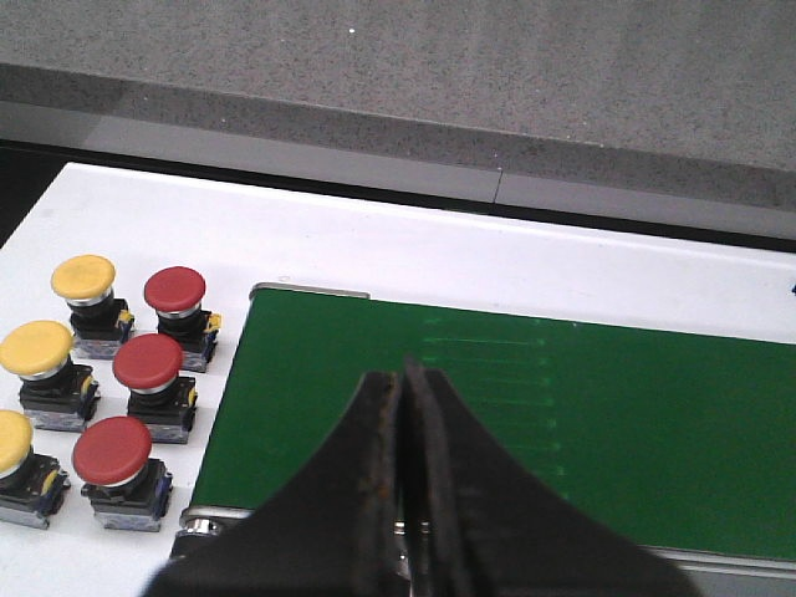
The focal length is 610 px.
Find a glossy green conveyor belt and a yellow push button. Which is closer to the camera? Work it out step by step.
Glossy green conveyor belt: pixel (659, 429), depth ~ 36.5 cm
Yellow push button: pixel (15, 425), depth ~ 32.4 cm
Depths: 32.4 < 36.5
Closer to the camera: yellow push button
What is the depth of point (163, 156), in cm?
59.2
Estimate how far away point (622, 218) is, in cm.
59.8
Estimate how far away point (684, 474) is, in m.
0.346
